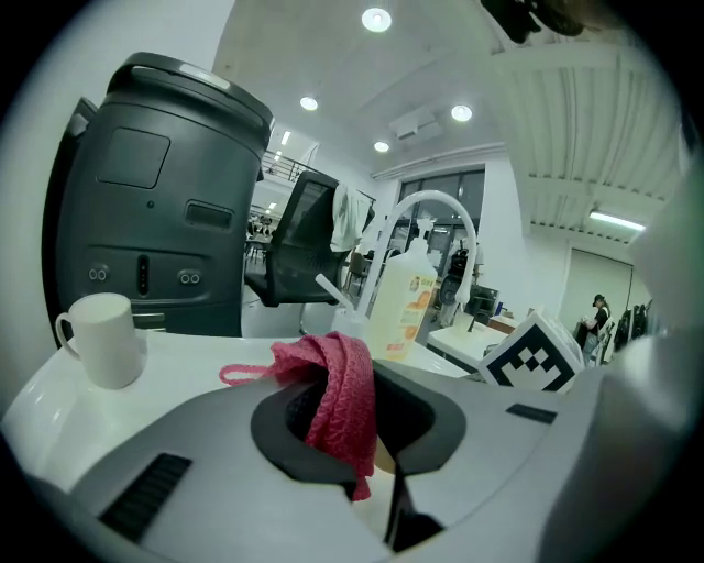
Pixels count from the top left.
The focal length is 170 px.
### i need the depth for the red cloth at (339, 378)
Roughly is fine.
The camera is 0.08 meters from the red cloth at (339, 378).

### What's the range from the camera to point (272, 293)? Roughly is fine.
Its depth is about 0.69 meters.

### Which sits further from the lens, point (486, 213) or point (431, 344)?
Point (486, 213) is further.

### Tell which is farther away: point (386, 170) or point (362, 198).
Point (386, 170), by depth.

### Camera distance of point (365, 415)? Roughly is fine.
Maybe 0.07 meters.

### the depth at point (332, 157)? Roughly is fine.
That's 5.28 meters.

